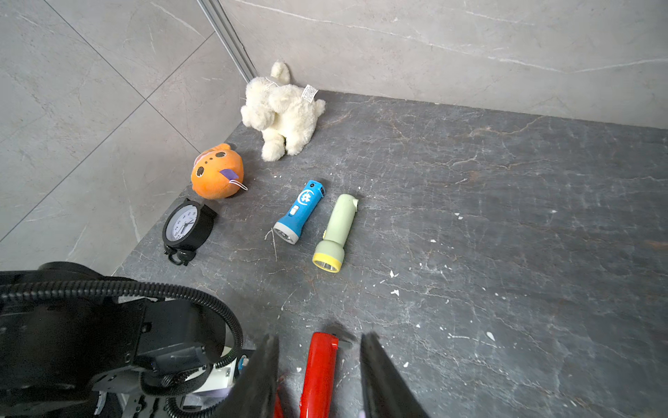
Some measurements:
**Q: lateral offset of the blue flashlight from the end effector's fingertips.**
left: 5.9cm

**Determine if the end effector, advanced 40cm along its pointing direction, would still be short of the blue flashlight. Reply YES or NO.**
NO

